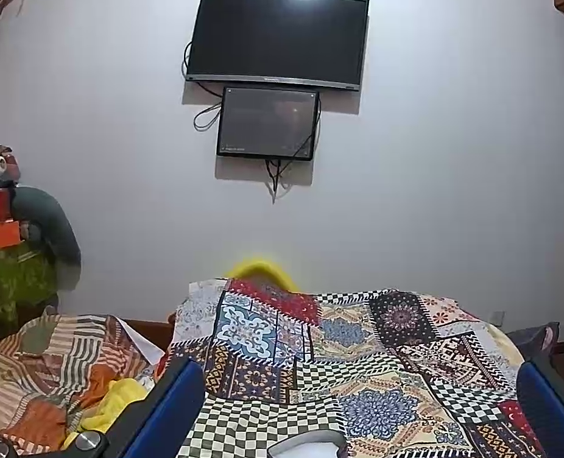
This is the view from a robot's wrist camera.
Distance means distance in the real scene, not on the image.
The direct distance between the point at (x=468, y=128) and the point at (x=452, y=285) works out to 0.75 m.
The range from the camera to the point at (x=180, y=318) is 0.78 m.
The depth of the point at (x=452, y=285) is 1.63 m.
